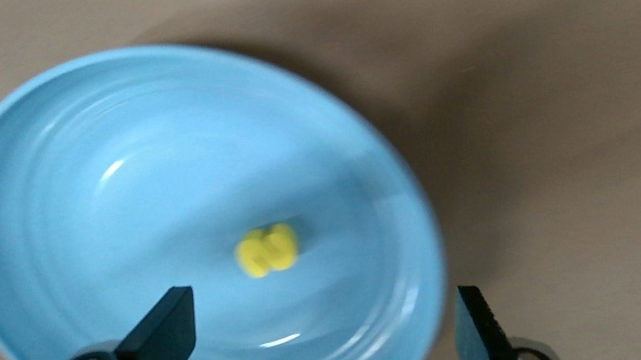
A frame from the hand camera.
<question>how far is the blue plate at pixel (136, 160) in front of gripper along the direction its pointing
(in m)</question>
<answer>0.022 metres.</answer>
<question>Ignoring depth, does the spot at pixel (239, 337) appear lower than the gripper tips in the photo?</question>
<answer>Yes.</answer>
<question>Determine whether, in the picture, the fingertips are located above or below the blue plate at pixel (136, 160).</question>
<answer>Below.</answer>
